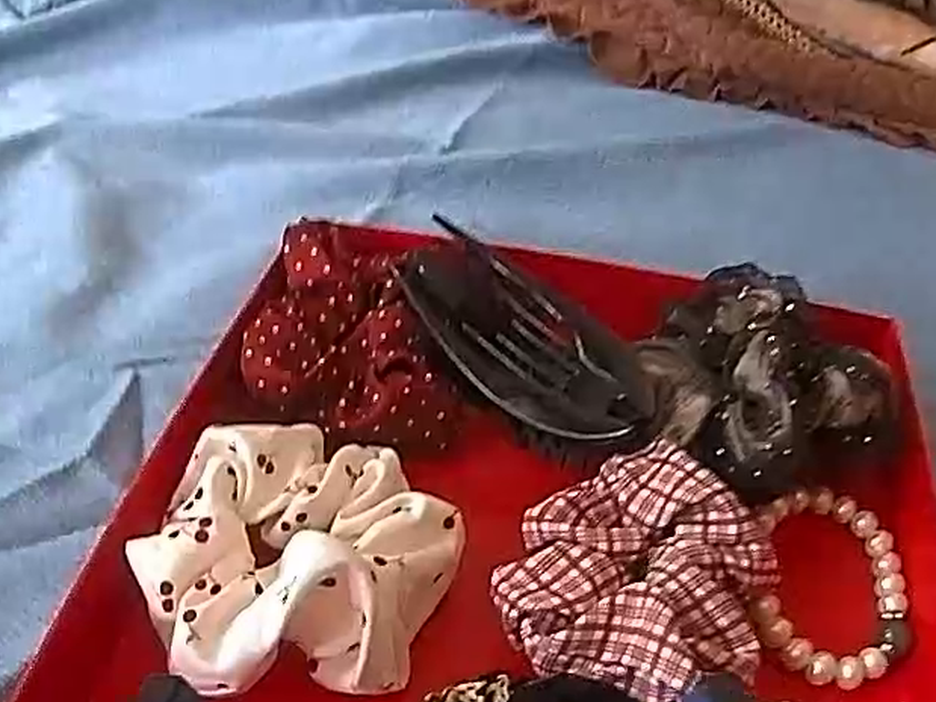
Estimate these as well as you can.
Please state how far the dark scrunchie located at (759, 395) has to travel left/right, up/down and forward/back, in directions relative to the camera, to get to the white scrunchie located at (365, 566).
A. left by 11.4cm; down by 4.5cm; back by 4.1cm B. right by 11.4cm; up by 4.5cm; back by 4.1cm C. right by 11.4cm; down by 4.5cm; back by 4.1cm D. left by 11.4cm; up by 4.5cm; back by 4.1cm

A

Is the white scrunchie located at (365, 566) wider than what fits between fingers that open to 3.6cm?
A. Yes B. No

A

